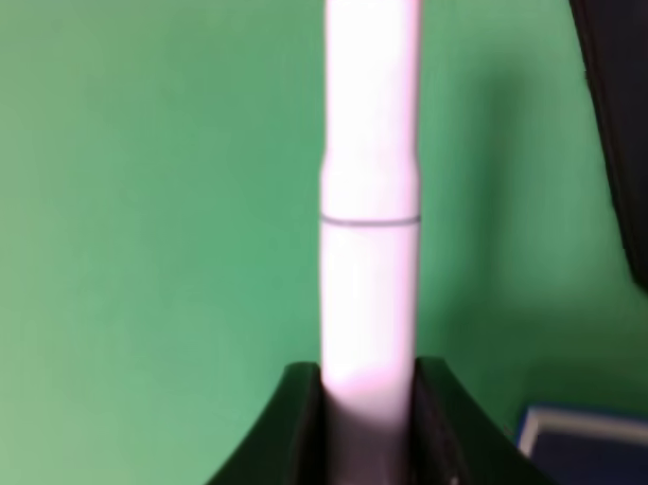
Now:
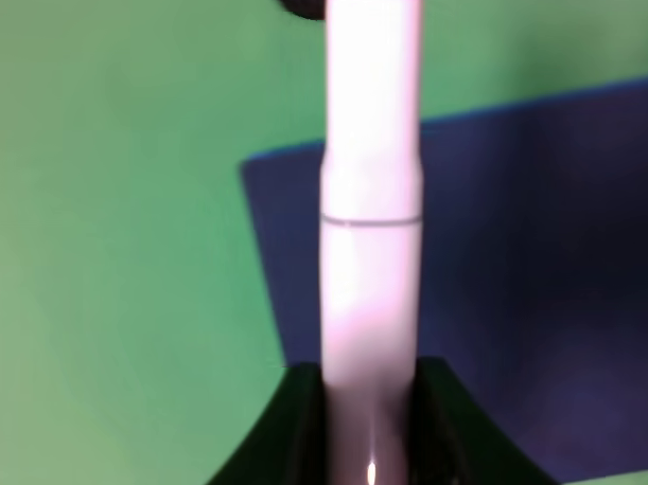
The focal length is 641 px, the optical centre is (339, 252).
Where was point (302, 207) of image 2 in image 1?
[575, 459]
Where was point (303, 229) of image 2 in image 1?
[565, 481]
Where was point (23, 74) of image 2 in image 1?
hidden
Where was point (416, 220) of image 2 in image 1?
moved
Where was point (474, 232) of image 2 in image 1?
out of view
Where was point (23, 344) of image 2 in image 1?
[190, 479]
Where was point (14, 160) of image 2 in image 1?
[278, 295]
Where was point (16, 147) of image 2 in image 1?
[286, 283]
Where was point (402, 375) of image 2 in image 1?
moved
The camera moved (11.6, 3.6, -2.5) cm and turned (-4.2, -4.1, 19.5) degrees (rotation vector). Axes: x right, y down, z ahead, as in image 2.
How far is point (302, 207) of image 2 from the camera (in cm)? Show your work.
In image 1: (575, 459)
Lens distortion: small
Corrected for the turn = (575, 459) rotated by (4.2, 4.1, -19.5) degrees = (673, 316)
Parallax in x = 673 − 302 = 371 px
Pixels from centre = 673 − 339 = 334 px
Depth = (focal length × move right − pixels from centre × move ahead) ÷ parallax = (641 × 11.6 − 334 × (-2.5)) ÷ 371 = (7435.6 − (-835)) ÷ 371 = 8270.6 ÷ 371 = 22.3 cm
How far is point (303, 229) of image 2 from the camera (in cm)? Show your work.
In image 1: (565, 481)
Lens distortion: small
Corrected for the turn = (565, 481) rotated by (4.2, 4.1, -19.5) degrees = (670, 340)
Parallax in x = 670 − 303 = 367 px
Pixels from centre = 670 − 339 = 331 px
Depth = (focal length × move right − pixels from centre × move ahead) ÷ parallax = (641 × 11.6 − 331 × (-2.5)) ÷ 367 = (7435.6 − (-827.5)) ÷ 367 = 8263.1 ÷ 367 = 22.5 cm
